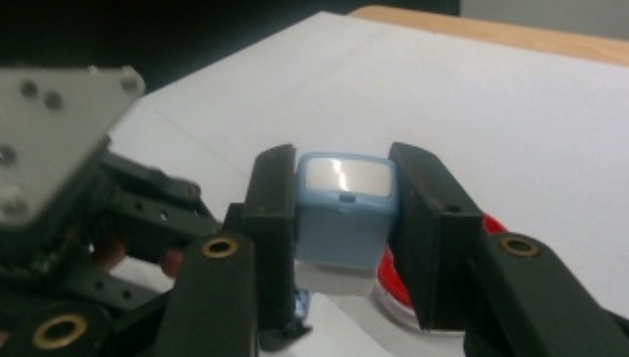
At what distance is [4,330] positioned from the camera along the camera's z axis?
135 millimetres

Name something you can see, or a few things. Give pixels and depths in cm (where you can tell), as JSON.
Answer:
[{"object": "small light-blue box", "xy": [343, 205], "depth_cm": 8.8}, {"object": "red dish", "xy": [400, 289]}]

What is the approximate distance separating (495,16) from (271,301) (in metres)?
1.84

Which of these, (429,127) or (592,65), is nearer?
(429,127)

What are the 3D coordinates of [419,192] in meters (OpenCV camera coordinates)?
(0.020, 0.003, 0.081)

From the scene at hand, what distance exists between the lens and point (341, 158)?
9.3cm

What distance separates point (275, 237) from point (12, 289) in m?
0.11

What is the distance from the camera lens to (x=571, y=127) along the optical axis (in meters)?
0.31

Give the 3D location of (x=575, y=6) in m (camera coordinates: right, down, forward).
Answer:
(0.914, -0.601, 1.464)

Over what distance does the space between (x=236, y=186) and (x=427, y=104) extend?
0.592 feet

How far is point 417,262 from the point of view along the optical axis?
8.1 centimetres

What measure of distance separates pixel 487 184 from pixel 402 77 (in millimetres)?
172

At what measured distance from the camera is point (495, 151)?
308mm

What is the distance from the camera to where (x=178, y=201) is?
176 mm

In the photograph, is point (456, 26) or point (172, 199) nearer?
point (172, 199)

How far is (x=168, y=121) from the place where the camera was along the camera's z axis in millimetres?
432

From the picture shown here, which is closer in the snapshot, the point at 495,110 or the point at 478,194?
the point at 478,194

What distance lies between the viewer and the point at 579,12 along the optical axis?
4.821ft
